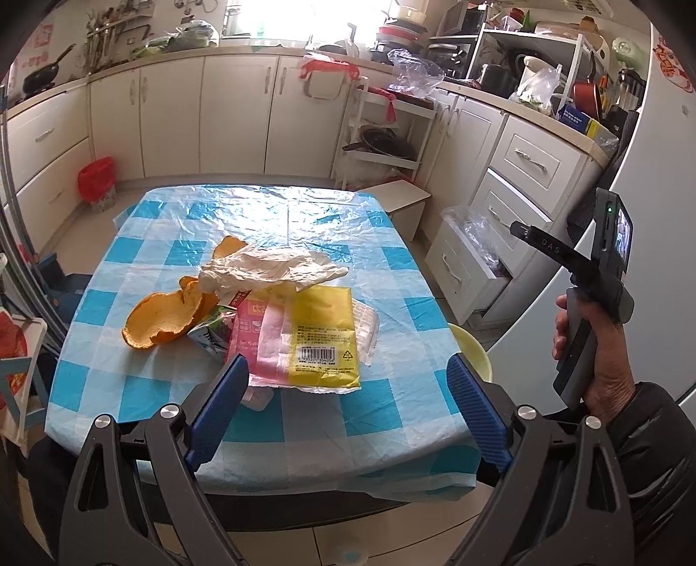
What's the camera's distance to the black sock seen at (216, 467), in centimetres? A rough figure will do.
No black sock in view.
Any tabletop in view?
Yep.
Camera distance of point (455, 168), in centimetres? A rough figure will do.
95 centimeters.
From the viewpoint of this shot, is point (392, 507) under 80 centimeters away?
Yep.
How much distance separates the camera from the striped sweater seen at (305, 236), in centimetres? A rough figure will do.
Not in the image.
